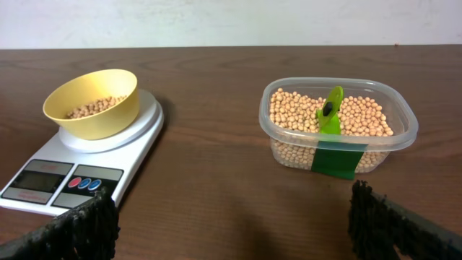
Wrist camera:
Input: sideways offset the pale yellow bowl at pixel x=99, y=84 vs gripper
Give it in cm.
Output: Measured sideways from the fingers, the position of the pale yellow bowl at pixel x=99, y=84 is 19.7 cm left.
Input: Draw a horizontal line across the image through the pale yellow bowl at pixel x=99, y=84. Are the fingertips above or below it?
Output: In the image, the fingertips are below the pale yellow bowl at pixel x=99, y=84.
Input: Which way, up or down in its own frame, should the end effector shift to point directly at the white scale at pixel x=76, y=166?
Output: In the gripper's frame, the vertical direction toward the white scale at pixel x=76, y=166 is down.
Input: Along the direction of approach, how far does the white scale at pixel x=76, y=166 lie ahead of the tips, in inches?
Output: Ignoring sideways offset, the white scale at pixel x=76, y=166 is ahead of the fingertips along the gripper's pointing direction by 6.8 in.
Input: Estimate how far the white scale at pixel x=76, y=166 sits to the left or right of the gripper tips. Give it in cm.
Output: I need to move sideways to line up with the white scale at pixel x=76, y=166, and the move is 19.2 cm left.
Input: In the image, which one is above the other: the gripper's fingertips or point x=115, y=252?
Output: In the image, the gripper's fingertips are above point x=115, y=252.
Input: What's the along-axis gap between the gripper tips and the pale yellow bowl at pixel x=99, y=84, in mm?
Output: The axial distance from the jaws to the pale yellow bowl at pixel x=99, y=84 is 275 mm.
